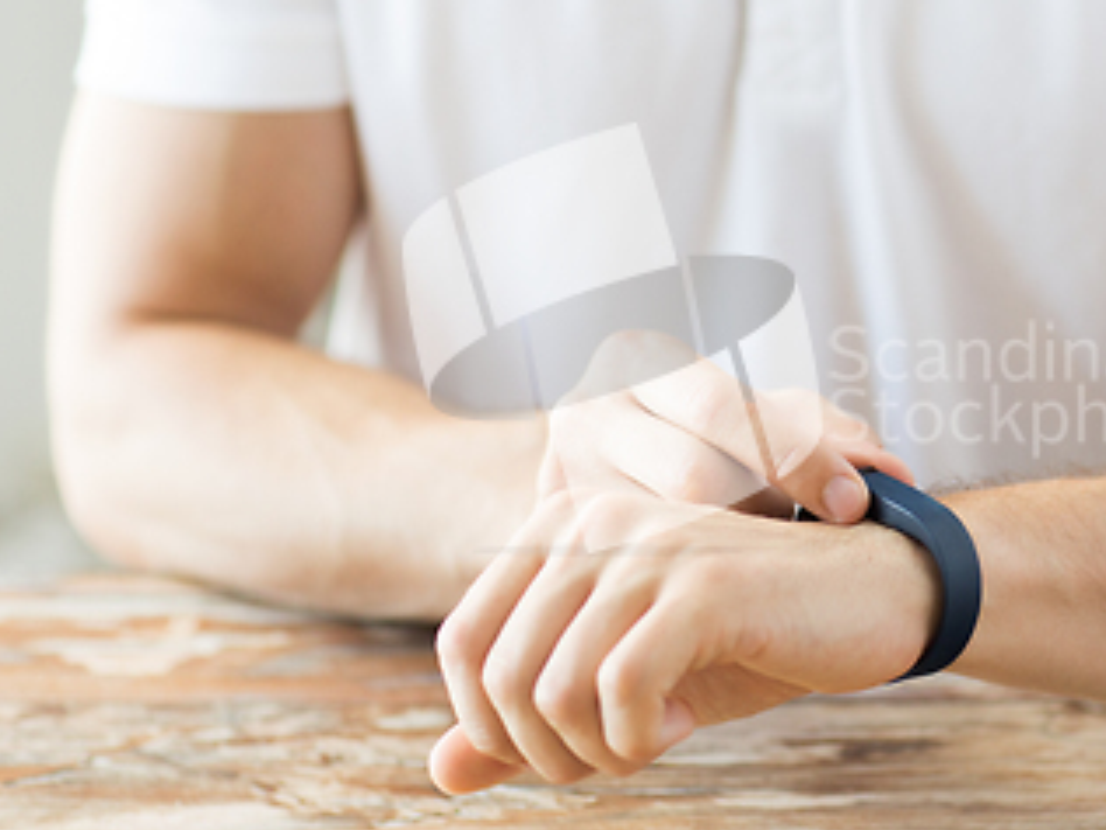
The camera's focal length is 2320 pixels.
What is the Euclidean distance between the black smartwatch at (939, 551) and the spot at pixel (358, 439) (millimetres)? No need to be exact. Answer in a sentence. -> That's roughly 308 millimeters.
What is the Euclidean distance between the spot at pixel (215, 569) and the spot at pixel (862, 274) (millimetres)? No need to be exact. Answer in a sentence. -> That's roughly 315 millimeters.
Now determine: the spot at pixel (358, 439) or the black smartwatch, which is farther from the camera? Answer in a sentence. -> The more distant is the spot at pixel (358, 439).
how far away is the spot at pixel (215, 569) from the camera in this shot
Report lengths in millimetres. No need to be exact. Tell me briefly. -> Roughly 982 millimeters from the viewpoint.
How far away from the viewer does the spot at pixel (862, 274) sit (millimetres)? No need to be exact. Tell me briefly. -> About 1068 millimeters from the camera.
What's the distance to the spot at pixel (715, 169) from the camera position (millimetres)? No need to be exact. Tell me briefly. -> 1077 millimeters or so.
